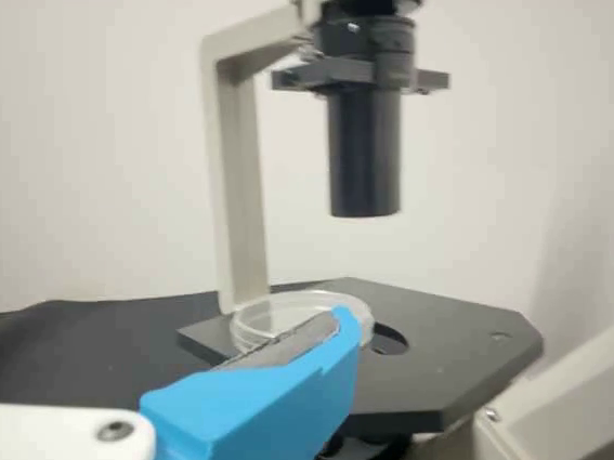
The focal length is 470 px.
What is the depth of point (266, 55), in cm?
36.4
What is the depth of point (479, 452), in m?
0.238
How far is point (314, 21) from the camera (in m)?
0.284
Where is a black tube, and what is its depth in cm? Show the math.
Position in the image: (364, 113)
Edges: (329, 151), (400, 151)
Apparent size = 400 - 329 = 71 px
True size: about 4.3 cm
Distance from the camera = focal length * true size / apparent size = 470 * 4.3 / 71 = 28.5 cm
